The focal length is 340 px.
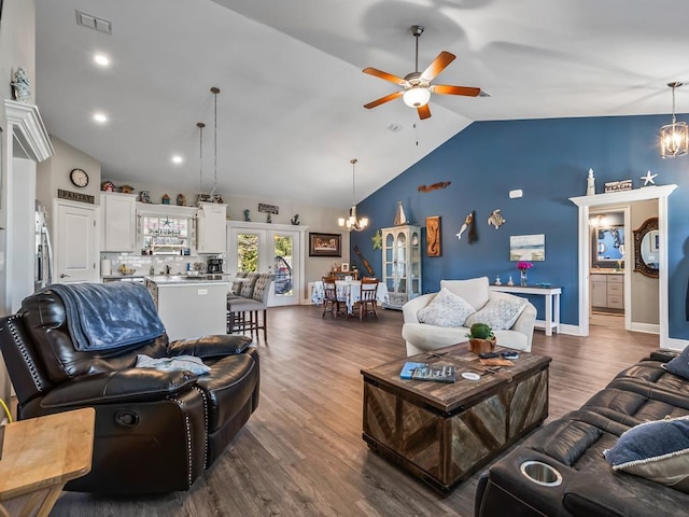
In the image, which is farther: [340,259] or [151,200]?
[340,259]

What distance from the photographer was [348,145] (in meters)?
6.52

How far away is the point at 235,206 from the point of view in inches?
309

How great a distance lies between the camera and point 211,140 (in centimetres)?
571

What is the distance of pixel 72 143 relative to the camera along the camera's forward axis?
526 centimetres

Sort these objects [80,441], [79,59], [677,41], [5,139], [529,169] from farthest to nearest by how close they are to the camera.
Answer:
1. [529,169]
2. [79,59]
3. [677,41]
4. [5,139]
5. [80,441]

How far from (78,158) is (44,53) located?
2177 millimetres

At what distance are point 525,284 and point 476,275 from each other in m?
0.98

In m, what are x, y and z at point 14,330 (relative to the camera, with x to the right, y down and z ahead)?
(-1.58, 0.34, 1.61)

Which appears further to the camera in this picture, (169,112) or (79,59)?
(169,112)

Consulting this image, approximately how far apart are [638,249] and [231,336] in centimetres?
692

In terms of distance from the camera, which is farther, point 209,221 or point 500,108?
point 209,221

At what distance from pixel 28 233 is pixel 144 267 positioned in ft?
13.8

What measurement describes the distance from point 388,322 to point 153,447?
5.03 meters

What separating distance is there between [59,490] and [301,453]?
128 cm

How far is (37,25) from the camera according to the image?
3322 millimetres

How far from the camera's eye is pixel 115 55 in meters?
3.75

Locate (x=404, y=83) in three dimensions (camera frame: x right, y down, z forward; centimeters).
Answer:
(56, -165, 316)

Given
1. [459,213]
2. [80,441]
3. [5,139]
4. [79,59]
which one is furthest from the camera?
[459,213]

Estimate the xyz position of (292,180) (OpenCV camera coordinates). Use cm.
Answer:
(-118, -176, 759)

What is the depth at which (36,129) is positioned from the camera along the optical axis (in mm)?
2500

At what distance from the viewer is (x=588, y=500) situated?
0.84 m

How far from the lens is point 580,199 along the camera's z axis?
16.9 feet
